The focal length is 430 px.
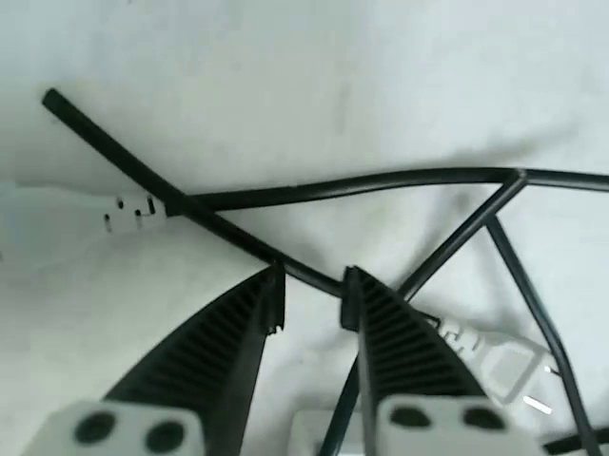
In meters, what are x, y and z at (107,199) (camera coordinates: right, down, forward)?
(-0.054, -0.006, 0.122)

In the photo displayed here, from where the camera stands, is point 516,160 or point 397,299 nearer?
point 397,299

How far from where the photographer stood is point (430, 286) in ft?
0.49

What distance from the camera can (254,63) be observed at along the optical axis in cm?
12.5

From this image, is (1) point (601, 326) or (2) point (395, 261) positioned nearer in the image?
(2) point (395, 261)

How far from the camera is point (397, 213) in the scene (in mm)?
142

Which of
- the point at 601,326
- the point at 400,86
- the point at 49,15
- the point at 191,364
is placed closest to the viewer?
the point at 191,364

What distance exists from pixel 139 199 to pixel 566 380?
167mm

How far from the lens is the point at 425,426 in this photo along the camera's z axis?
0.241ft

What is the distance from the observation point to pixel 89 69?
11.7 cm

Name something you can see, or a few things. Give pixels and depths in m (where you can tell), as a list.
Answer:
- white plug (504, 361): 0.149 m
- black cable (220, 229)

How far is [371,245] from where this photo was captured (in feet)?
0.47

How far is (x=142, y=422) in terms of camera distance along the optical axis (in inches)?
2.89

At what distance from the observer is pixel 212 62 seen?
123 mm

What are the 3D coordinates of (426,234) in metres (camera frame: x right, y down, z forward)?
(0.043, 0.004, 0.146)

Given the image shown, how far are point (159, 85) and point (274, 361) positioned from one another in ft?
0.30

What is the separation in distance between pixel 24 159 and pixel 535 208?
0.16 metres

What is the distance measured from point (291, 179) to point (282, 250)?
0.02 metres
